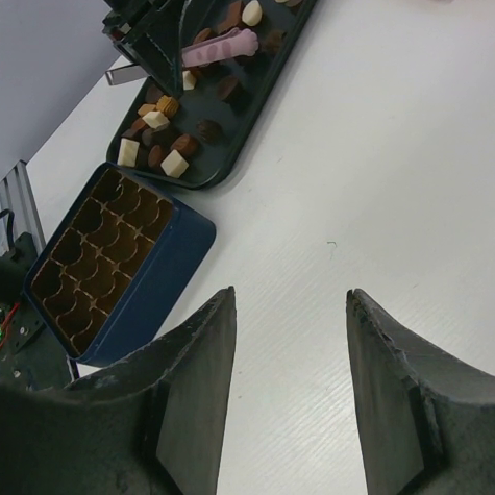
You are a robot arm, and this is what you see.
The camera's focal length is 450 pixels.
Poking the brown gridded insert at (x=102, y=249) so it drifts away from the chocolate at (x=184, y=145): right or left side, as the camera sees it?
right
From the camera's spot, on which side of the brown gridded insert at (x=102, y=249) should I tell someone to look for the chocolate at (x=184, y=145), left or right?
right
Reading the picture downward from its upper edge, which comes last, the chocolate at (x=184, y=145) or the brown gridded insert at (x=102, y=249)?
the brown gridded insert
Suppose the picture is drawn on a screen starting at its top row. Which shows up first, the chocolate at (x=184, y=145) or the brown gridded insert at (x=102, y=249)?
the chocolate
